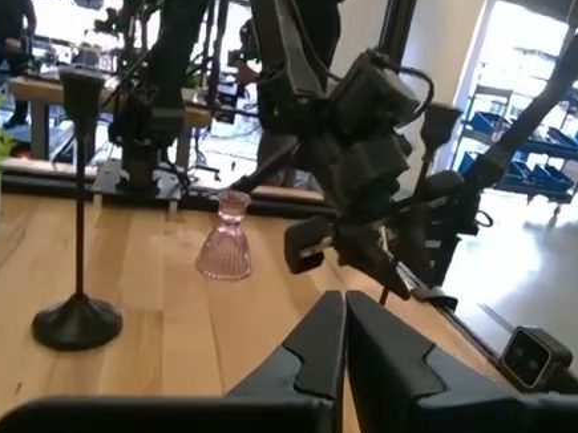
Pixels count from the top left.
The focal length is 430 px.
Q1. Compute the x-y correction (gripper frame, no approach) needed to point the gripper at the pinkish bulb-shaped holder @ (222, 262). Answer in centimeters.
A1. It's 11.1 cm left and 14.4 cm down.

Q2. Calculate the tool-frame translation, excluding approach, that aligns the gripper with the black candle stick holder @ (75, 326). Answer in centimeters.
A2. Shift 20.2 cm left and 13.3 cm down.

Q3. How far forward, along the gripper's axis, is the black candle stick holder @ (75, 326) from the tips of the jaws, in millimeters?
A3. It's 210 mm.

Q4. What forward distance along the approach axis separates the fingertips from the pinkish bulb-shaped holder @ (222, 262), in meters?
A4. Around 0.369 m to go.

